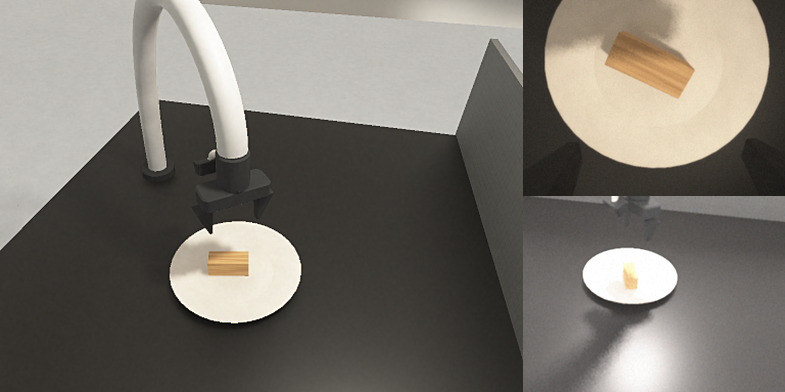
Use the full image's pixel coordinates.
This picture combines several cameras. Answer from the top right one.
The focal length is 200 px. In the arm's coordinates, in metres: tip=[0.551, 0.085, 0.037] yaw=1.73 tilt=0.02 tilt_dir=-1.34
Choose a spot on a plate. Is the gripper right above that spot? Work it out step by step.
Plate: at (674, 22)
Going straight down, the gripper lands at: (657, 86)
Gap right in the image ≈ 0.020 m
Gap up in the image ≈ 0.064 m
Image right, in the arm's axes = (cos(yaw), sin(yaw)) = (cos(1.73), sin(1.73)) = (-0.159, 0.987)
Image up, in the arm's axes = (-sin(yaw), cos(yaw)) = (-0.987, -0.159)
Move = gap right * image right + gap up * image up = 0.020 * (-0.159, 0.987) + 0.064 * (-0.987, -0.159) = (-0.066, 0.010) m
Goal = tip + move = (0.551, 0.085) + (-0.066, 0.010) = (0.485, 0.095) m
Distance to move = sqrt((-0.066)^2 + 0.010^2) = 0.067 m
Lined up (within 0.02 m)? 0.067 >= 0.02, so no
